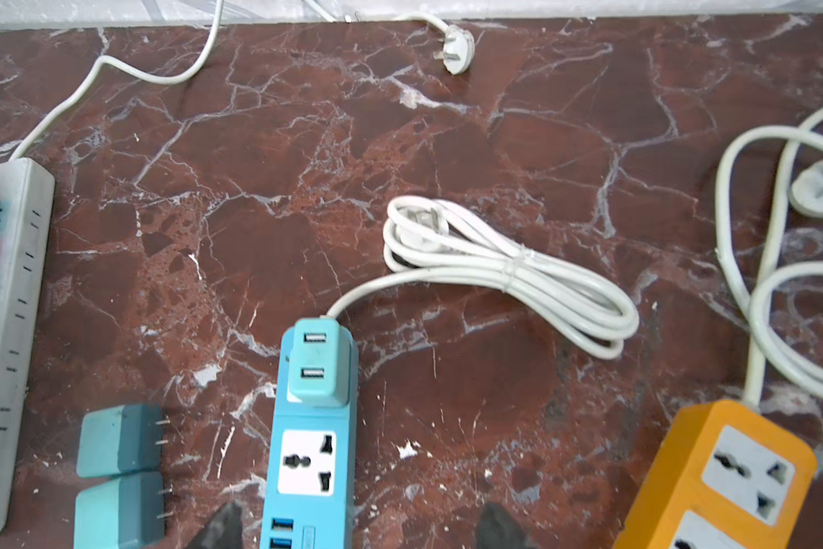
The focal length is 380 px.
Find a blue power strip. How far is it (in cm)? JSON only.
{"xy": [307, 519], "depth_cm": 21.7}
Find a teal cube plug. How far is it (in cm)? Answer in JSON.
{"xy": [121, 431], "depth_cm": 25.4}
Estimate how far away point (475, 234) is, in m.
0.27
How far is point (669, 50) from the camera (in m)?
0.34
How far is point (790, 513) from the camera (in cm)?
19.0
